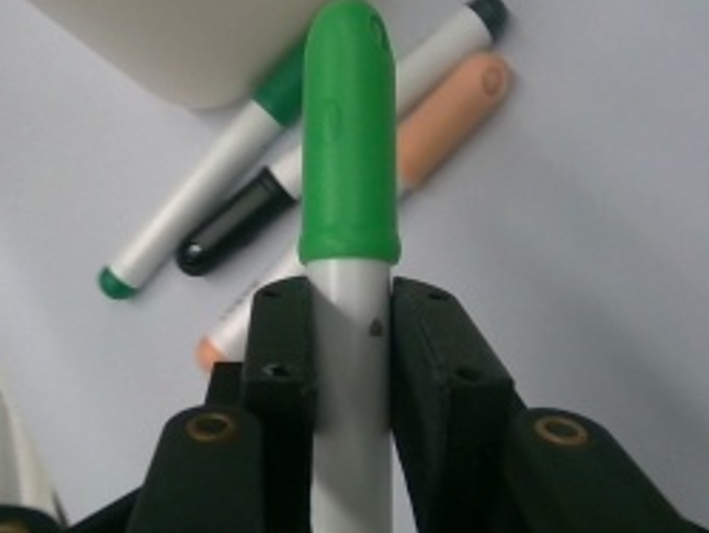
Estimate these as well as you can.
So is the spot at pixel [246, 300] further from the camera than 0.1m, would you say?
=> yes
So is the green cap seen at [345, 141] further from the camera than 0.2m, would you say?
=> no
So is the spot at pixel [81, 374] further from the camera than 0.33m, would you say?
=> no
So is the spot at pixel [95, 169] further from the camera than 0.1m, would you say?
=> yes
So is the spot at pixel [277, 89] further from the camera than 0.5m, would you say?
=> no
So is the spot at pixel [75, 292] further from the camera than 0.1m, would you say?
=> yes
